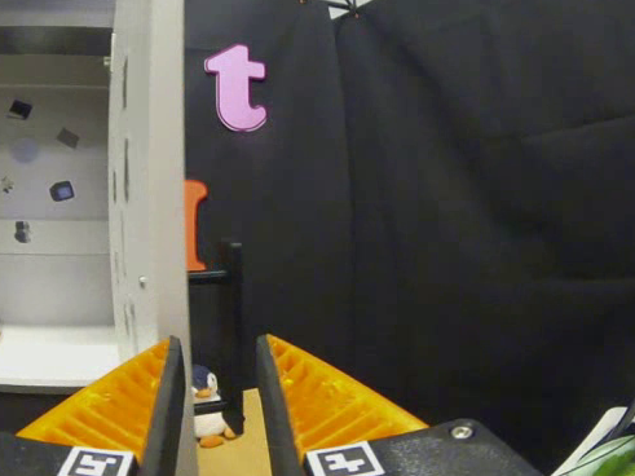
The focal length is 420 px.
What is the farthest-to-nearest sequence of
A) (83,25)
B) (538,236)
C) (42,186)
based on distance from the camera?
1. (538,236)
2. (42,186)
3. (83,25)

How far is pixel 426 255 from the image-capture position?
1.093 metres

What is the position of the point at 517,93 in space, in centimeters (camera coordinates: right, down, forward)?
(46.7, -33.5, 82.6)

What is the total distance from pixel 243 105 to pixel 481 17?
2.238 feet

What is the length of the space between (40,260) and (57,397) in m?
0.320

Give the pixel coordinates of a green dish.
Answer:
(608, 466)

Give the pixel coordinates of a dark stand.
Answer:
(225,285)

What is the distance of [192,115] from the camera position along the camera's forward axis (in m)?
0.989

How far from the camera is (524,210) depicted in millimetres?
859

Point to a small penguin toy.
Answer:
[207,409]

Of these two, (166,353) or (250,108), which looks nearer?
(166,353)

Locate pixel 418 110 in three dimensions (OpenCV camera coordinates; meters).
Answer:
(0.289, -0.382, 1.093)

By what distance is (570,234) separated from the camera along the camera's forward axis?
0.771 meters

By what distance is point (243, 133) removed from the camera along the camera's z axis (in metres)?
1.057

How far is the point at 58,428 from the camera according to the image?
0.083 meters

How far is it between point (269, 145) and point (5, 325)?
2.654 ft

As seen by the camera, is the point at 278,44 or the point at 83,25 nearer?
the point at 83,25

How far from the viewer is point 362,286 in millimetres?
1231

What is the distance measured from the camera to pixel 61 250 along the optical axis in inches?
26.66

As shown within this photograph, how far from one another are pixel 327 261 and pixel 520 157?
604 mm
